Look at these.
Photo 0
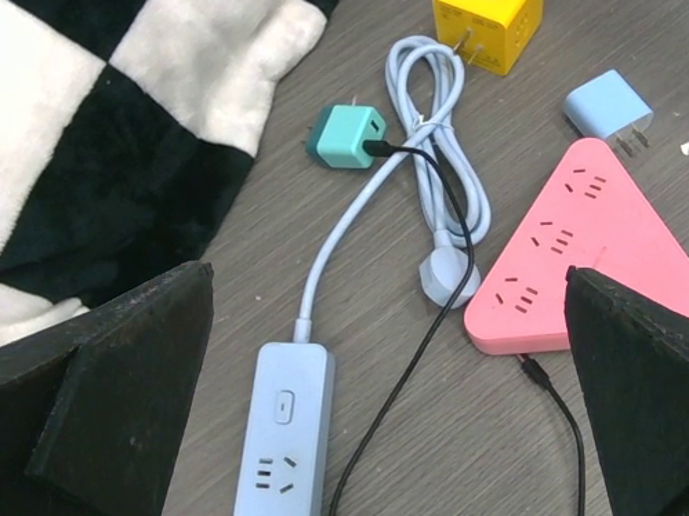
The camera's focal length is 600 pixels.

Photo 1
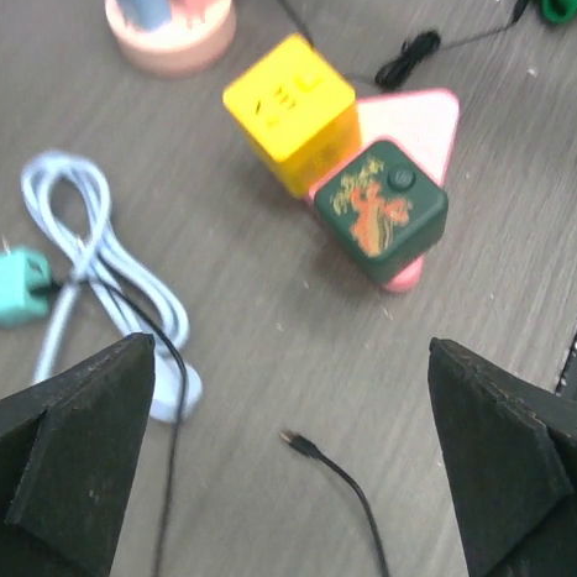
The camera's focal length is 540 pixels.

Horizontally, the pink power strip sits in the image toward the right.
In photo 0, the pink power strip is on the right.
